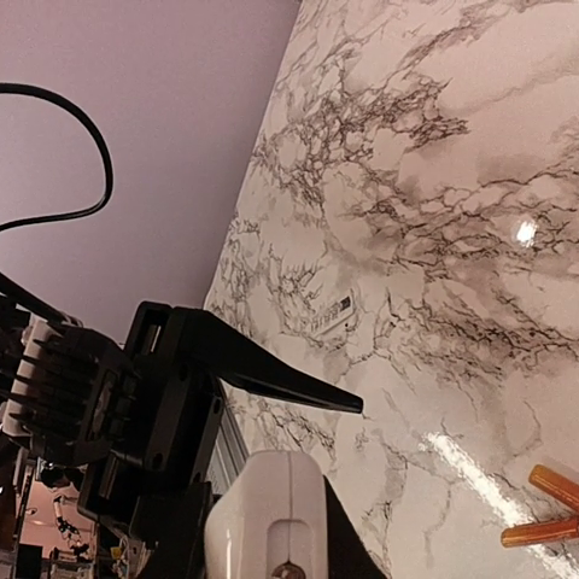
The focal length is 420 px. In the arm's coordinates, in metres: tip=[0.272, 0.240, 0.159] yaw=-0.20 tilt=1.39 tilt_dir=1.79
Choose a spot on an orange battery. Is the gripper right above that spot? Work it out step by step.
Orange battery: pixel (557, 481)
Spot straight below the gripper: (546, 476)
Error right in the picture ≈ 0.005 m
Error up in the picture ≈ -0.004 m
Picture right, in the arm's axes = (cos(yaw), sin(yaw)) = (cos(-0.20), sin(-0.20)) = (0.980, -0.199)
Picture up, in the arm's axes = (-sin(yaw), cos(yaw)) = (0.199, 0.980)
Move = error right · picture right + error up · picture up = 0.005 · (0.980, -0.199) + (-0.004) · (0.199, 0.980) = (0.004, -0.005) m
New position = tip + move = (0.272, 0.240) + (0.004, -0.005) = (0.276, 0.235) m
Distance to move = √(0.004² + (-0.005)²) = 0.006 m
Lined up (within 0.02 m)? 0.006 < 0.02, so yes
